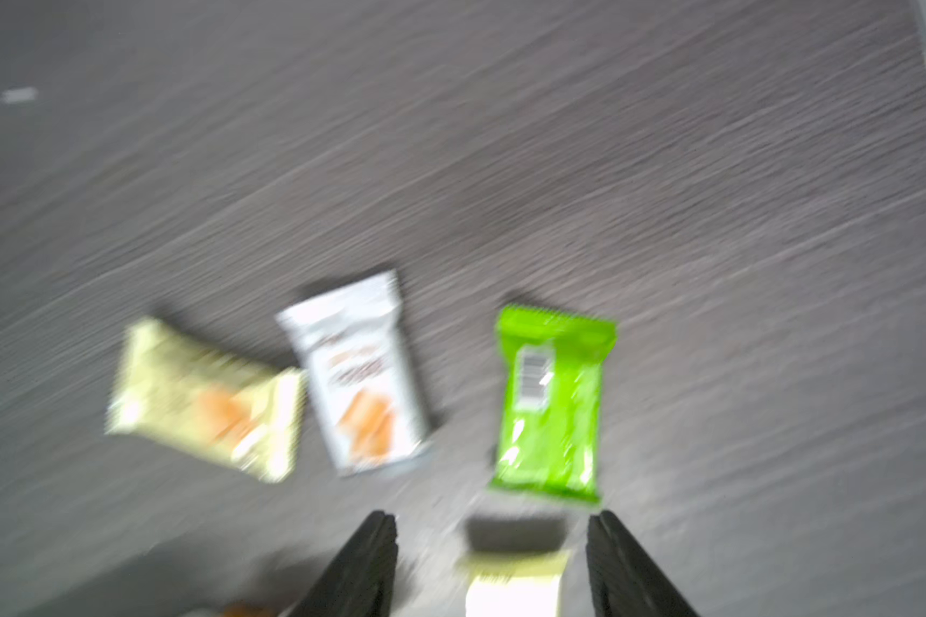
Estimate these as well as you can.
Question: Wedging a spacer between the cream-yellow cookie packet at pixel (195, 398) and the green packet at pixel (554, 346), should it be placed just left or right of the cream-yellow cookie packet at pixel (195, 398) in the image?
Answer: right

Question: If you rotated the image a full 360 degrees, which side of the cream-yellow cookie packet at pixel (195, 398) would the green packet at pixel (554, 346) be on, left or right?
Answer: right

